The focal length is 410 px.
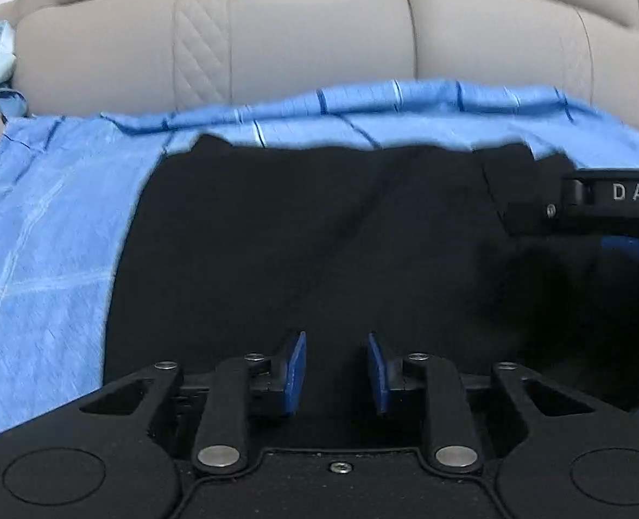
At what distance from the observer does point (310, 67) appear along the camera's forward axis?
0.538m

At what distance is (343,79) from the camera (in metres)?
0.553

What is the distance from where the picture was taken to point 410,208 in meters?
0.208

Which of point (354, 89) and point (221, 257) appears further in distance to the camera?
point (354, 89)

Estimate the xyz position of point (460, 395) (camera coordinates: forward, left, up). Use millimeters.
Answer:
(80, -30, -29)

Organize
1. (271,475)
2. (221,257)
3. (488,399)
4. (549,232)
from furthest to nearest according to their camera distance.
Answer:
(221,257) > (549,232) > (488,399) > (271,475)

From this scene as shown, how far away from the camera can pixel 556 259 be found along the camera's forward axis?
0.584 feet

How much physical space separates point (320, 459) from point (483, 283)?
0.443 ft

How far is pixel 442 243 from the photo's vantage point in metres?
0.192

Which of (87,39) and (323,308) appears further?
(87,39)

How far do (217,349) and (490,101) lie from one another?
0.543 metres

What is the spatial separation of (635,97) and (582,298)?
0.846m

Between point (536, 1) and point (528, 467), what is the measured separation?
821mm

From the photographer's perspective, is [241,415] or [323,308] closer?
[241,415]

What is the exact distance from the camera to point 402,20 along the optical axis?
0.558 metres

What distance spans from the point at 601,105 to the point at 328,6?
56.9cm

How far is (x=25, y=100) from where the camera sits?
48.4cm

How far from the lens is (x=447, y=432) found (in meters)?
0.067

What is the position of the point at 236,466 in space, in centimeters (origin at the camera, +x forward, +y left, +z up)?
(5.9, 1.4, -3.4)

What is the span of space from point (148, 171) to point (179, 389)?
31.0 centimetres

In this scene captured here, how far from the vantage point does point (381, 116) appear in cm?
48.4

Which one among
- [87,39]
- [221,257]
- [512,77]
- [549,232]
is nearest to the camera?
[549,232]

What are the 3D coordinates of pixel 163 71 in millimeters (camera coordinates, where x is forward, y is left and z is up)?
(503, 226, 263)
